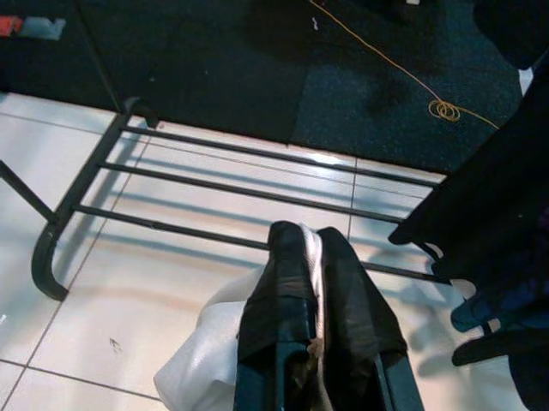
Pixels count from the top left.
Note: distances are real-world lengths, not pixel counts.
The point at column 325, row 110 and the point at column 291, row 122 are 11 centimeters apart.
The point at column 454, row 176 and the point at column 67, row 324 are 70 centimeters apart.
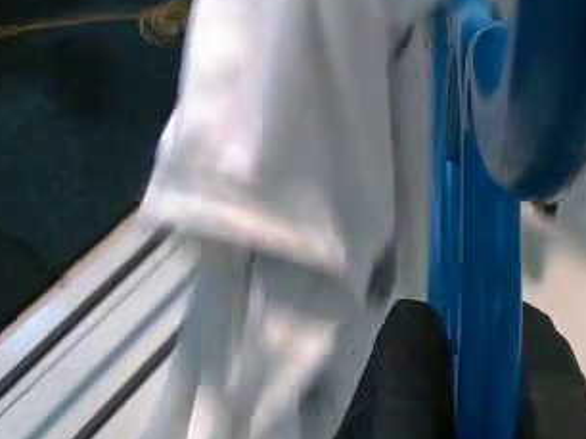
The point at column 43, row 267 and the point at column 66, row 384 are 17 centimeters apart.
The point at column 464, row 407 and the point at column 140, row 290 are 94 centimeters apart.
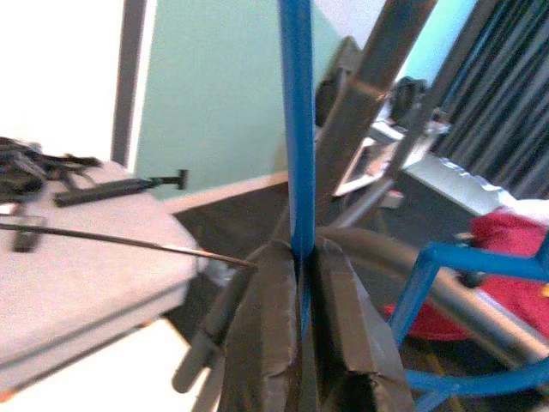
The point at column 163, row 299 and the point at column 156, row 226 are 19 centimeters apart.
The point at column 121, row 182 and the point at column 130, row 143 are 25 centimeters apart.
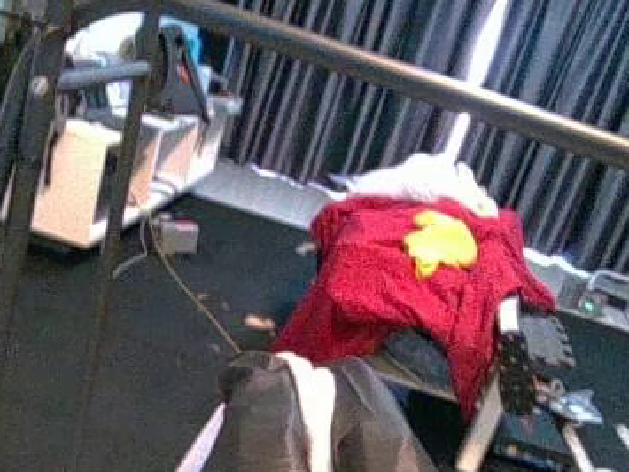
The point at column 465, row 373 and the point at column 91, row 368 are 90 centimeters apart.
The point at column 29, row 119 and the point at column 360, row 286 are 113 centimeters apart.
